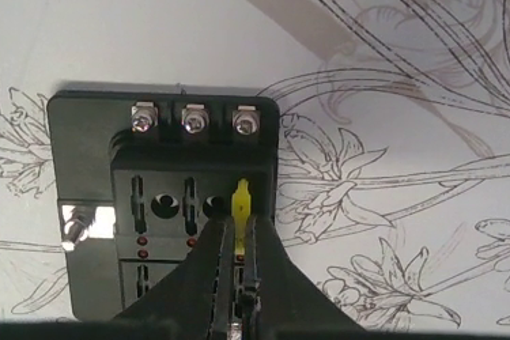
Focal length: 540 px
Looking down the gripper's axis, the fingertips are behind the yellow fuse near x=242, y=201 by 0.3 inches.
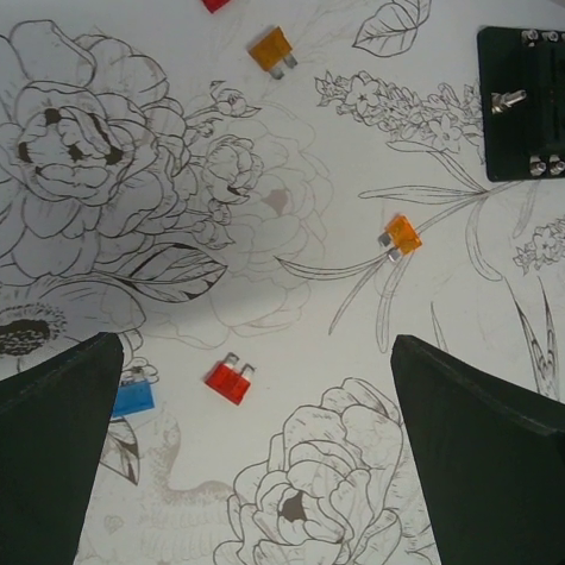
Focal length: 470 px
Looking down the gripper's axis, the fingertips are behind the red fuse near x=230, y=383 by 0.9 inches.
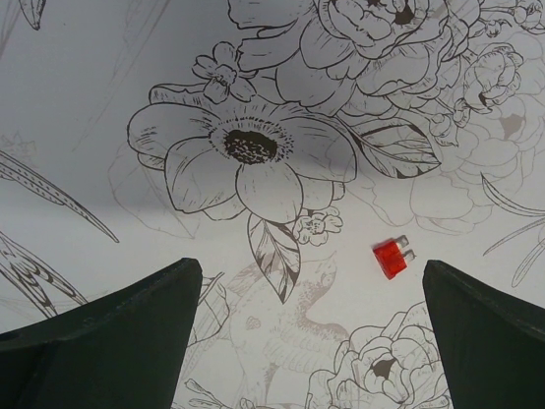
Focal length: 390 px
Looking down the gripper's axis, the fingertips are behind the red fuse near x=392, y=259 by 1.3 inches.
